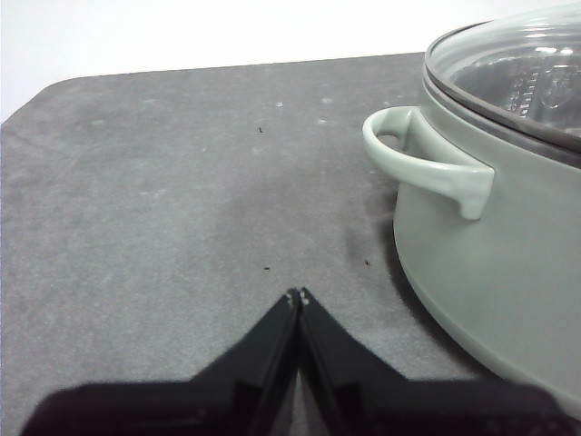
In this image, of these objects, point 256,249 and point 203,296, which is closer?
point 203,296

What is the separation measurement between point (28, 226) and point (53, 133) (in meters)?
0.214

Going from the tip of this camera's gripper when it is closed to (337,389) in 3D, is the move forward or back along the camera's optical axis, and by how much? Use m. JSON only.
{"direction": "back", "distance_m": 0.061}

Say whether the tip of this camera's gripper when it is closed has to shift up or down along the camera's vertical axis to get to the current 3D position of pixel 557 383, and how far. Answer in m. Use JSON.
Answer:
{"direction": "down", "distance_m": 0.045}

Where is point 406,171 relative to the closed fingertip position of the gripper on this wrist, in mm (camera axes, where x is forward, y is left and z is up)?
(40, -46, 47)

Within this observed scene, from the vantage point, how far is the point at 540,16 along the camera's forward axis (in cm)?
28.1

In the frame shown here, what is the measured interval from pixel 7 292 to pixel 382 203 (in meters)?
0.297

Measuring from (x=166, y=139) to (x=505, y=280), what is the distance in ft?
1.356

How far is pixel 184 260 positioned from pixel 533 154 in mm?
242

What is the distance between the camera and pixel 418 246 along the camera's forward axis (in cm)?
23.4

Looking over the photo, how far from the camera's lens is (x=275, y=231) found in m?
0.339

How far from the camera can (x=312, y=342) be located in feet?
0.307

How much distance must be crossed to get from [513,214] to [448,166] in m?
0.032

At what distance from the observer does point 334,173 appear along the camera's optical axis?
41.0 centimetres

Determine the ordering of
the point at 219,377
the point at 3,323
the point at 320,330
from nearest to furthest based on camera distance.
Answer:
the point at 219,377 → the point at 320,330 → the point at 3,323

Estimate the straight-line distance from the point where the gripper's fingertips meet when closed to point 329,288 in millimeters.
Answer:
154

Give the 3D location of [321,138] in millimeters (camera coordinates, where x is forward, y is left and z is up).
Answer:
(476, -28, 93)

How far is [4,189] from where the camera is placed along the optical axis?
1.350ft

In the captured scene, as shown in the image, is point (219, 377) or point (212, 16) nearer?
point (219, 377)

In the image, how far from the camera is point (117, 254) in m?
0.321

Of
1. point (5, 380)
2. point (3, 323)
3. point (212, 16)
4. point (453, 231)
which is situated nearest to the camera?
point (453, 231)

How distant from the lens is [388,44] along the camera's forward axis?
2.488 feet

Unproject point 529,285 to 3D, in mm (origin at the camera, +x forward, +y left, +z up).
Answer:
(174, -97, -28)

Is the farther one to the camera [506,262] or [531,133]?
[506,262]

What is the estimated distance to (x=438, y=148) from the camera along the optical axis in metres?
0.189

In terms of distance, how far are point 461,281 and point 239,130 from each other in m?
0.364

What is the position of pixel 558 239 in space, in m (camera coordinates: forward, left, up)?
(0.158, -0.100, -0.008)
